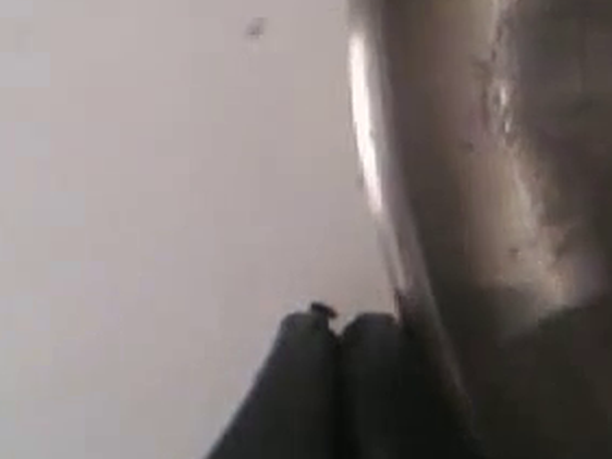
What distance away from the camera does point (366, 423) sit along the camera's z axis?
0.09 meters

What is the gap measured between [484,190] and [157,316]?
45 mm

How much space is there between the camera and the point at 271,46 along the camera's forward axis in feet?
0.47

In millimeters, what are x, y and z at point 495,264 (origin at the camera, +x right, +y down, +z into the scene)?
(24, 4, 135)

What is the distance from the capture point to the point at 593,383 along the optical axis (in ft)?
0.44

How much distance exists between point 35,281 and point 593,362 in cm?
7.1

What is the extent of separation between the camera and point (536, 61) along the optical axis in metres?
0.14

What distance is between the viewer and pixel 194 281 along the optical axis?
0.463ft

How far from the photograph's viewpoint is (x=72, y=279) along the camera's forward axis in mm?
141

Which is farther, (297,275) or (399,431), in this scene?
(297,275)

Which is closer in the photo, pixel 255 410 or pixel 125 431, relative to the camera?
pixel 255 410

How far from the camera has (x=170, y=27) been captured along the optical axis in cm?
14.2

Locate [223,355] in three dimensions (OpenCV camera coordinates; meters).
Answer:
(-0.011, 0.016, 0.141)

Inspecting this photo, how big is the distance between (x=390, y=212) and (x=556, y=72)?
0.03 m

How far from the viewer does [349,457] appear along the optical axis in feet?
0.31

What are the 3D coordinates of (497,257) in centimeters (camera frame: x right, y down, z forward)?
(2.4, 0.3, 13.5)

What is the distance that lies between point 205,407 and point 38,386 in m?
0.02

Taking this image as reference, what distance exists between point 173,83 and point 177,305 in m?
0.03

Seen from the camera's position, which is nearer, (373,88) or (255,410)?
(255,410)

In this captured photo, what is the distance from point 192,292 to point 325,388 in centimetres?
4.6

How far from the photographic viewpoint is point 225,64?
142 mm
